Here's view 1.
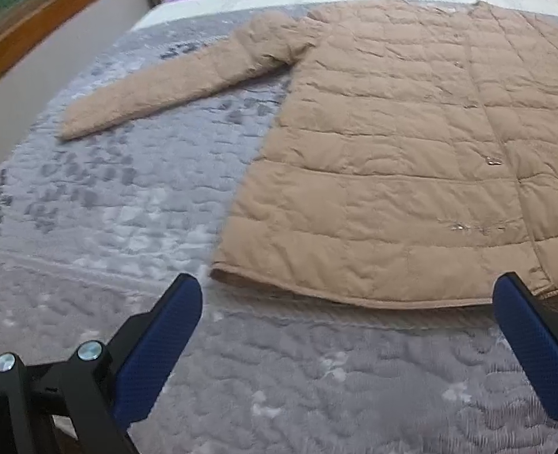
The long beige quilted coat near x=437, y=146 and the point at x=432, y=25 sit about 0.31 metres from each other.
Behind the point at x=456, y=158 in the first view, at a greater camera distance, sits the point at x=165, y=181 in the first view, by 0.06 metres.
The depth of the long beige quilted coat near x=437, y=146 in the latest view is 0.31 metres.
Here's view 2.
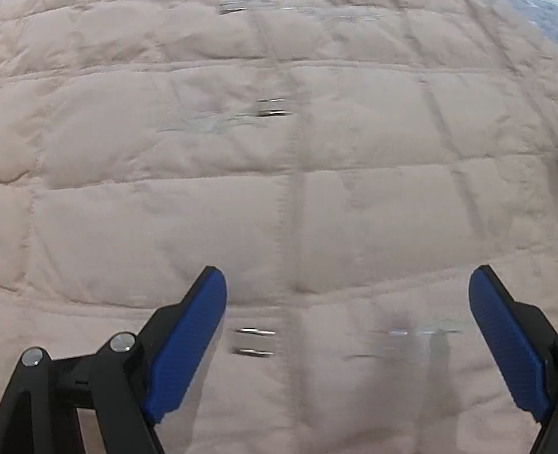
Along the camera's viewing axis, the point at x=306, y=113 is 0.17 metres out.
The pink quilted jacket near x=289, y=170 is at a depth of 0.16 metres.
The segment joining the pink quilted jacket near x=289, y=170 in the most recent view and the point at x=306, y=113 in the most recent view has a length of 0.03 metres.
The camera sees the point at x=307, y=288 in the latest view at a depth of 0.14 metres.
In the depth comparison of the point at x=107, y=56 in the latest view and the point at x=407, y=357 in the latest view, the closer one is the point at x=407, y=357 in the latest view.
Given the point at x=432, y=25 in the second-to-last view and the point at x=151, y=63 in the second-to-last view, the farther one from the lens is the point at x=151, y=63 in the second-to-last view.
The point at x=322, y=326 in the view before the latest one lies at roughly 0.24 metres from the camera.
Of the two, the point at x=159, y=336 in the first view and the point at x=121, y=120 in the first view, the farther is the point at x=121, y=120 in the first view.
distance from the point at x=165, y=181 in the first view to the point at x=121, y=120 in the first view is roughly 0.17 metres
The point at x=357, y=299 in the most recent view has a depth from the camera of 0.14 metres.
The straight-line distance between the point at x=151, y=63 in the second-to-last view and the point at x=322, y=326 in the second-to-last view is 0.54 metres.
